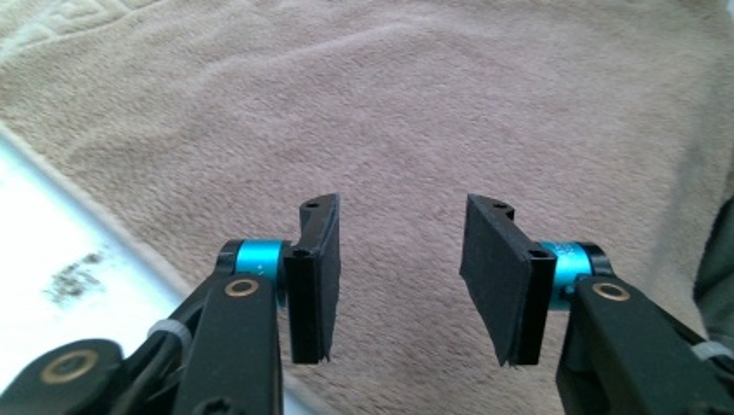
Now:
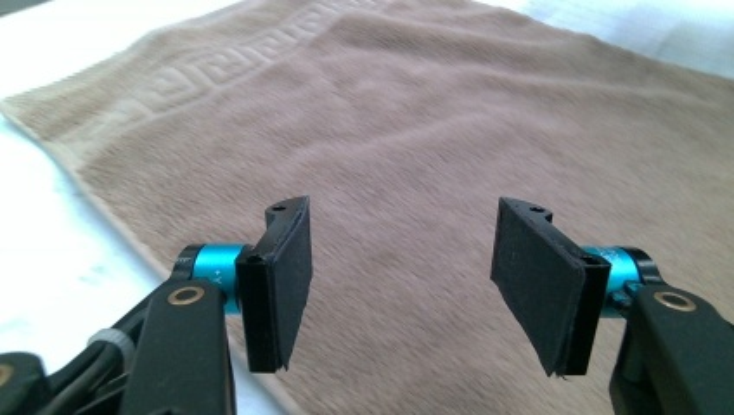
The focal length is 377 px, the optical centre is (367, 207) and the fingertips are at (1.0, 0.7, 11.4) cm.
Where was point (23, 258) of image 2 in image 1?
out of view
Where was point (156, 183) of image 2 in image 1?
[59, 100]
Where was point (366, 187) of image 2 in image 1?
[277, 93]
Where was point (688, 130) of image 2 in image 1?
[612, 29]
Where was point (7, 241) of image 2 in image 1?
out of view
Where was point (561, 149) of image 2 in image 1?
[482, 51]
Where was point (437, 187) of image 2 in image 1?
[350, 89]
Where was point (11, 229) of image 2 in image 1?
out of view
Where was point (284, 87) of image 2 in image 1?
[203, 9]
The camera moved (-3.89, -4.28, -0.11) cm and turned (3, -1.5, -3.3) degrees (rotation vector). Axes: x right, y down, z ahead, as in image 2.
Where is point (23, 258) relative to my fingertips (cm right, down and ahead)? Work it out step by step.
Same point in image 1: out of view, so can't triangulate
Depth by eye ≈ 17.8 cm
Right of the camera ≈ -16.4 cm
Down from the camera ≈ 2.4 cm
Offset = (right, down, depth) − fingertips = (-16.4, 2.4, 17.8) − (1.0, 0.7, 11.4) = (-17.4, 1.7, 6.4) cm
If I closed now, would that point be between the fingertips? no
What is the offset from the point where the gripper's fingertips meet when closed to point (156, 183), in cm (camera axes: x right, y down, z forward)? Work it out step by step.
Same point in image 1: (59, 100)
Lens distortion: small
Corrected for the turn = (59, 100) rotated by (-3, 1.5, 3.3) degrees = (85, 106)
Shift in y = 106 − 183 = -77 px
Pixels from centre = 106 − 207 = -101 px
Depth = (focal length × move down − pixels from centre × move ahead) ÷ shift = (377 × (-4.28) − (-101) × (-0.11)) ÷ (-77) = (-1613.56 − 11.11) ÷ (-77) = -1624.67 ÷ (-77) = 21.1 cm
Right of the camera = (x − centre x) × depth ÷ focal length = (156 − 367) × 21.1 ÷ 377 = -11.8 cm
Down from the camera = (y − centre y) × depth ÷ focal length = (183 − 207) × 21.1 ÷ 377 = -1.3 cm
Offset = (right, down, depth) − fingertips = (-11.8, -1.3, 21.1) − (1.0, 0.7, 11.4) = (-12.8, -2.0, 9.7) cm
If I closed now, would that point be between the fingertips? no
